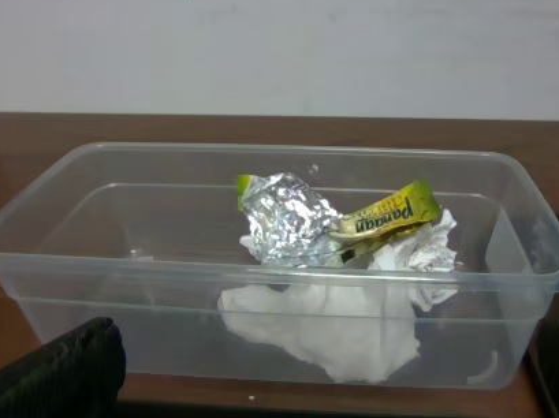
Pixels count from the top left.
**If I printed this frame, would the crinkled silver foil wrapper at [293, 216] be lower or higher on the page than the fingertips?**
Higher.

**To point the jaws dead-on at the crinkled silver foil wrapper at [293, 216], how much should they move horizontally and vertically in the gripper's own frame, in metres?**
0.025 metres to the left; 0.087 metres down.

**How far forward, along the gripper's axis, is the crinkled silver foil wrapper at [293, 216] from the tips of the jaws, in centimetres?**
About 20.2 centimetres.

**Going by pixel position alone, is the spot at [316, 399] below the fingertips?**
Yes.

